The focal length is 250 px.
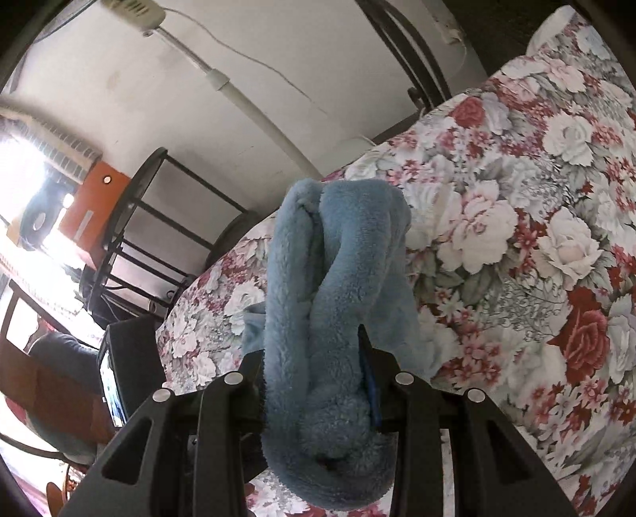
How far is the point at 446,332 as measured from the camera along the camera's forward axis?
7.86 inches

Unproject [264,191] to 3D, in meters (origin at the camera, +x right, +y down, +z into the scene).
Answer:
(-0.190, -0.272, 0.803)

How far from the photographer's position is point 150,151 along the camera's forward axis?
1.995 feet

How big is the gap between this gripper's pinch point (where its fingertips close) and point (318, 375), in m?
0.044

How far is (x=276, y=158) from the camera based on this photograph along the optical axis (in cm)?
71.7

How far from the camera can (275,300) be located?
9.5cm

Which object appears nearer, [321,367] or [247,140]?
[321,367]

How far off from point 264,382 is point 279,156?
0.756 m

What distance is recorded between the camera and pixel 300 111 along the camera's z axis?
559 millimetres

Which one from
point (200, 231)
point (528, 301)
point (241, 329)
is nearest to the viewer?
point (528, 301)

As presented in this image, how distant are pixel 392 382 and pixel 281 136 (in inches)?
21.87

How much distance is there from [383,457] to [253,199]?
0.854 meters

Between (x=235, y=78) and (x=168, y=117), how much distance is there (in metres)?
0.277

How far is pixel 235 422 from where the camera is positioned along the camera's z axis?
0.060m

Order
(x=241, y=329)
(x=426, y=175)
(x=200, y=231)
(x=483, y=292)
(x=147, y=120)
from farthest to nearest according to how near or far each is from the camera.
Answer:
1. (x=200, y=231)
2. (x=147, y=120)
3. (x=241, y=329)
4. (x=426, y=175)
5. (x=483, y=292)

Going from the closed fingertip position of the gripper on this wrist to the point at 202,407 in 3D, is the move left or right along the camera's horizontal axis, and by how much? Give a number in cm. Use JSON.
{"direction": "left", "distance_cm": 3.5}

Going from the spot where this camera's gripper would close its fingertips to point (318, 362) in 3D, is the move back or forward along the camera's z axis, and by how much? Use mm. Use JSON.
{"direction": "back", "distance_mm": 42}

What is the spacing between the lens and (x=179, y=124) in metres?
0.569

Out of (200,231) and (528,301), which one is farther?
(200,231)

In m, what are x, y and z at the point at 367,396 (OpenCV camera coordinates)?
(0.017, 0.045, 0.079)

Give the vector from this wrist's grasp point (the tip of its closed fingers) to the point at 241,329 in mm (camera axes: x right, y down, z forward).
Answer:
(-133, 63, 262)

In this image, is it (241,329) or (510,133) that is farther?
(241,329)

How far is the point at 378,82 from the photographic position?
1.688ft

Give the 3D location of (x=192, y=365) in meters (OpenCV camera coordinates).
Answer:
(-0.236, 0.177, 0.389)

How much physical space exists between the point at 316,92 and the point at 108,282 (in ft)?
4.051

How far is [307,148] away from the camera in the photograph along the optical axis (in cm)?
64.8

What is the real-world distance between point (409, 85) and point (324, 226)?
693mm
